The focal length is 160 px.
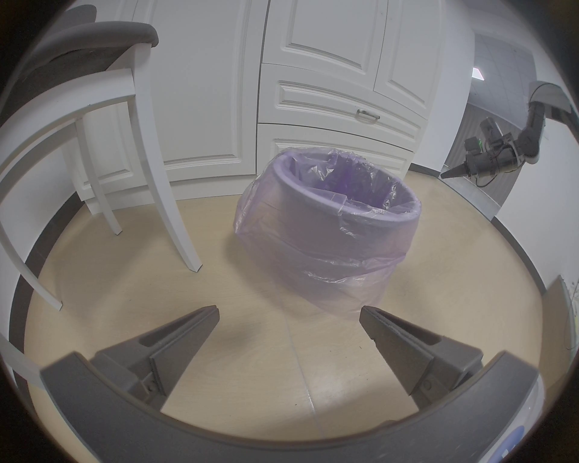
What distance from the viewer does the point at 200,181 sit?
0.502 metres

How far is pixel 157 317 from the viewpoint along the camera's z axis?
0.768 feet

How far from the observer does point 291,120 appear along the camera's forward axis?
1.433 ft

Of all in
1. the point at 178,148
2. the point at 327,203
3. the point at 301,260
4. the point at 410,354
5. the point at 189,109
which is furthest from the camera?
the point at 178,148

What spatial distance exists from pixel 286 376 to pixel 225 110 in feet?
2.115

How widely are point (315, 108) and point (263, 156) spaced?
237 mm

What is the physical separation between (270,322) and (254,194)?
0.766 ft

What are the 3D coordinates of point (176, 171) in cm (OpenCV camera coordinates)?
(-38.3, -20.7, 43.9)

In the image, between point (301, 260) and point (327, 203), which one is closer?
point (327, 203)

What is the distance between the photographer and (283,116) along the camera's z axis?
1.387 ft

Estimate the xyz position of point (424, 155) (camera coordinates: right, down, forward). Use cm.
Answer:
(151.2, -85.8, 128.2)

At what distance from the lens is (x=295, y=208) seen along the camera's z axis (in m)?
0.165

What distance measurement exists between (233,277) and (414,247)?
59.5cm

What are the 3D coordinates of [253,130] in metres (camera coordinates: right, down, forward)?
(-0.112, -0.319, 0.432)

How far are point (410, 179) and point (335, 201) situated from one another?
4.986 ft

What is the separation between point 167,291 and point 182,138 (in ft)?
1.429

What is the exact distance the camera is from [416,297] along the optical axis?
0.325 m

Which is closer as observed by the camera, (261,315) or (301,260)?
(301,260)

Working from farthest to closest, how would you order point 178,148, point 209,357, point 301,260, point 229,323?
point 178,148 > point 229,323 > point 209,357 > point 301,260

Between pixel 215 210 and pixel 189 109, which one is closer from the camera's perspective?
pixel 189 109

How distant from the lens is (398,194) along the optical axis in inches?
9.11

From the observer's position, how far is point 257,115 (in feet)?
1.322

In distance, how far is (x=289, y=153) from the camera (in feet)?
0.812
